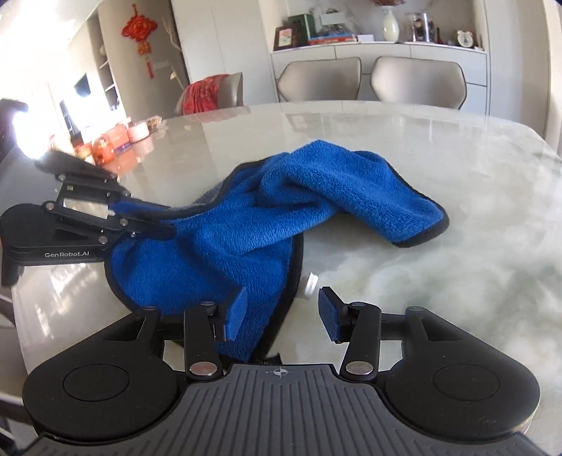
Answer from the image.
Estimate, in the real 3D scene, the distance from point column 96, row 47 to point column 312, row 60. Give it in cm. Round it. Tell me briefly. Around 299 cm, point to point.
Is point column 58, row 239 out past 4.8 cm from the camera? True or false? True.
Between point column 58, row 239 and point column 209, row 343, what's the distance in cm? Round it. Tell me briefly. About 13 cm, straight-line.
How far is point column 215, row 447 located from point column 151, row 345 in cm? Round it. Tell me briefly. Estimated: 4 cm.
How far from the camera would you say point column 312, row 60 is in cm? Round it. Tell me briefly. It's roughly 118 cm from the lens.
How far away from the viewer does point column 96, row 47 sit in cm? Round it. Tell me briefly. Estimated at 204 cm.
